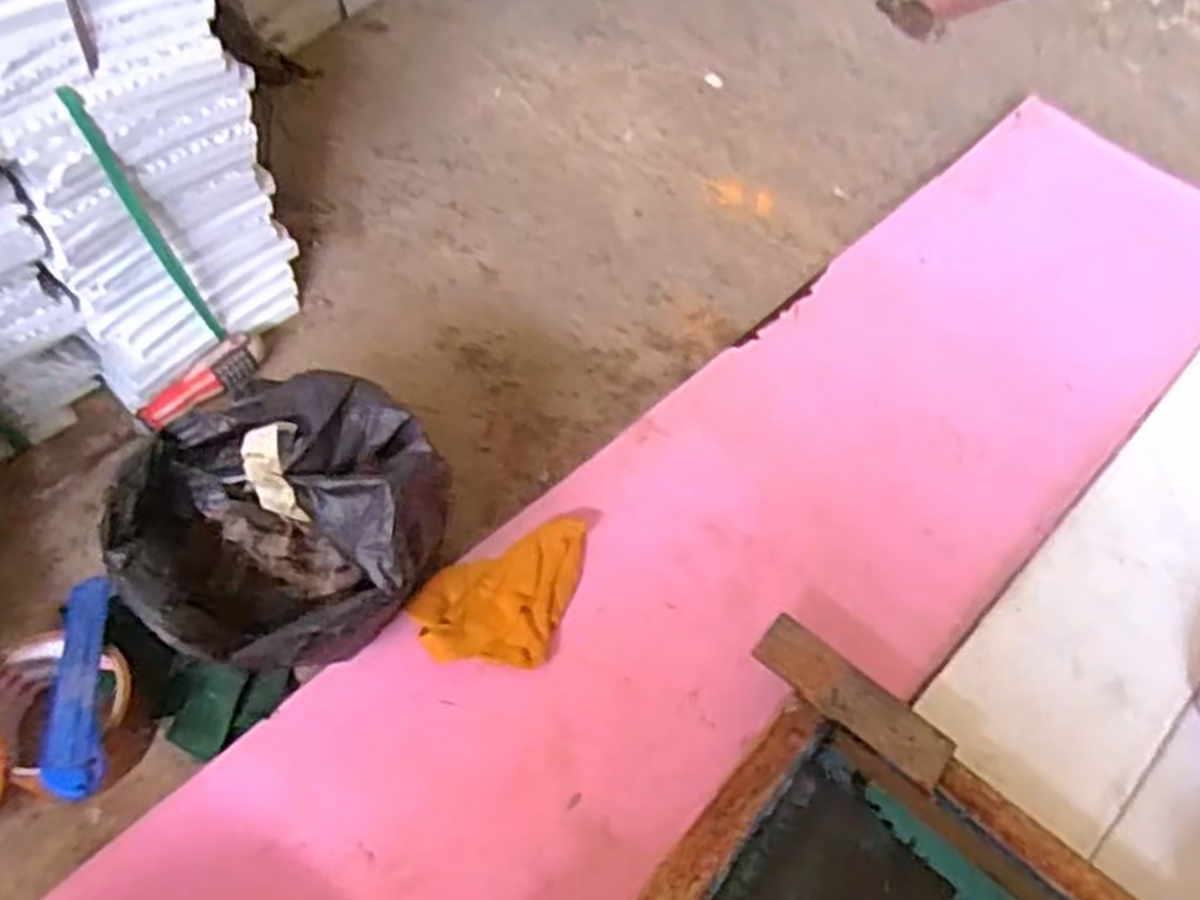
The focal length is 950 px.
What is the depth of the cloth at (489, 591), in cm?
61.6
